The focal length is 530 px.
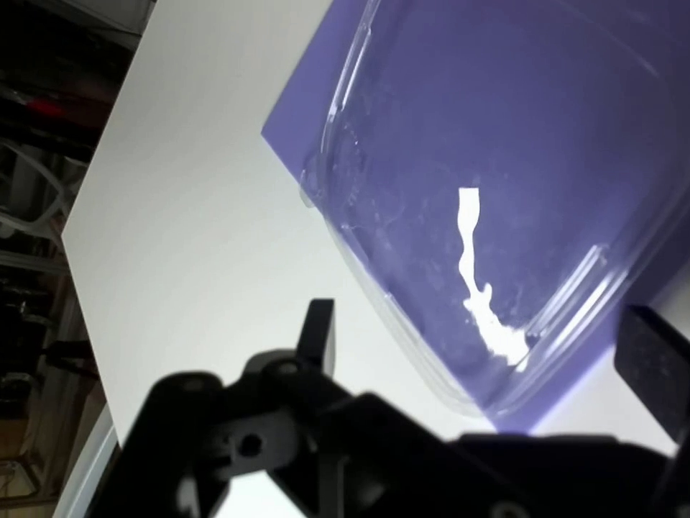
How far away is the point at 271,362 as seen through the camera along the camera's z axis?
0.386 ft

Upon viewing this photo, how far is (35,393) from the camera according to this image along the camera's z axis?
3154 mm

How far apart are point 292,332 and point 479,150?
0.144 metres

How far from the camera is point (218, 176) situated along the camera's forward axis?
0.404 m

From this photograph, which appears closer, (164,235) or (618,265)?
(618,265)

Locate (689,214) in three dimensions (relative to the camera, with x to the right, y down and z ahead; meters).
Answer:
(0.107, -0.014, 0.158)

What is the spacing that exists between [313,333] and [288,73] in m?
0.267

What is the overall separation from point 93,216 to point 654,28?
590 mm

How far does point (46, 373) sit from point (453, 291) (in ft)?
11.270

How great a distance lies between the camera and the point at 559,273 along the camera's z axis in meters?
0.186

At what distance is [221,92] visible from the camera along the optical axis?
429 mm

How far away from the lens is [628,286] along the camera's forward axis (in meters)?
0.168

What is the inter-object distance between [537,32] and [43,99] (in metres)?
1.470

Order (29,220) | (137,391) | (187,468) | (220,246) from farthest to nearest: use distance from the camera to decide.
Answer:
(29,220), (137,391), (220,246), (187,468)

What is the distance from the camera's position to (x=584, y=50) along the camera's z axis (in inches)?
7.66

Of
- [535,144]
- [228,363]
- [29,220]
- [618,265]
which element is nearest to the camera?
[618,265]

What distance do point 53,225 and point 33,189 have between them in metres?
0.164

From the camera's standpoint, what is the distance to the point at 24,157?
2122mm

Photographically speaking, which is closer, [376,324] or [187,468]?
[187,468]

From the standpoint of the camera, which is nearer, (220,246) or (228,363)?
(228,363)

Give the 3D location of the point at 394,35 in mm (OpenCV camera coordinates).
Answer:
(27, -119, 279)

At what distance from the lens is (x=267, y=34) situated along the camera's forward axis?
39.2 cm

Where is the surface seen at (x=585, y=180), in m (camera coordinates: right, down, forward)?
(0.087, -0.028, 0.185)
